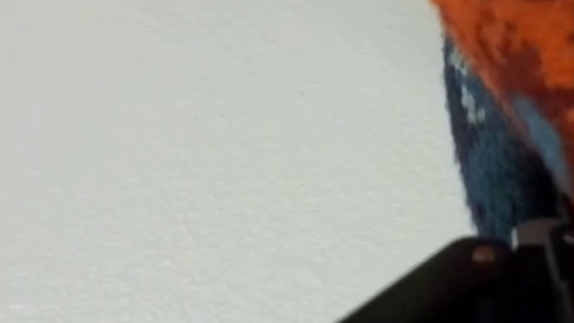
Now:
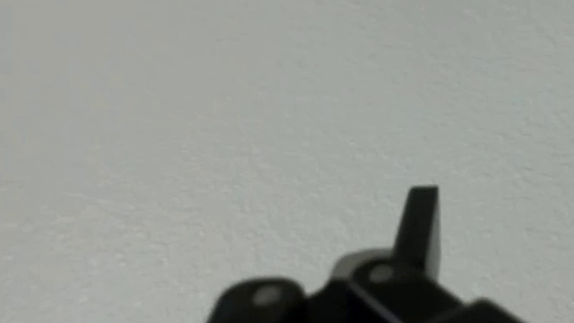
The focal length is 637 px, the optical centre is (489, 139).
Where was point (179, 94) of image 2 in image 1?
[88, 170]
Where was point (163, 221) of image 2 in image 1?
[104, 312]
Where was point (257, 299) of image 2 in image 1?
on the gripper
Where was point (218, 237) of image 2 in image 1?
[175, 315]
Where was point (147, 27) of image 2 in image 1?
[29, 102]
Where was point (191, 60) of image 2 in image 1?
[94, 130]
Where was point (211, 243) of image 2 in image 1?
out of view
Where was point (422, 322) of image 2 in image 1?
on the gripper
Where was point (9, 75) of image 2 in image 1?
out of view
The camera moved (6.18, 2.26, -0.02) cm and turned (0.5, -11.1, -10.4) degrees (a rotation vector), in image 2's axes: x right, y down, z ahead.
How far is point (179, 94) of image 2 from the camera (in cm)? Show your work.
In image 1: (88, 170)
Lens distortion: small
Without the rotation = (88, 170) rotated by (-0.5, 11.1, 10.4) degrees = (243, 117)
Parallax in x = 243 - 179 = 64 px
Pixels from centre = 243 - 489 = -246 px
Depth = (focal length * move right - pixels from centre * move ahead) / parallax = (637 * 6.18 - (-246) * (-0.02)) / 64 = (3936.66 - 4.92) / 64 = 3931.74 / 64 = 61.4 cm
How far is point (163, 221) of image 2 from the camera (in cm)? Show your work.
In image 1: (104, 312)
Lens distortion: small
Without the rotation = (104, 312) rotated by (-0.5, 11.1, 10.4) degrees = (233, 246)
Parallax in x = 233 - 163 = 70 px
Pixels from centre = 233 - 489 = -256 px
Depth = (focal length * move right - pixels from centre * move ahead) / parallax = (637 * 6.18 - (-256) * (-0.02)) / 70 = (3936.66 - 5.12) / 70 = 3931.54 / 70 = 56.2 cm
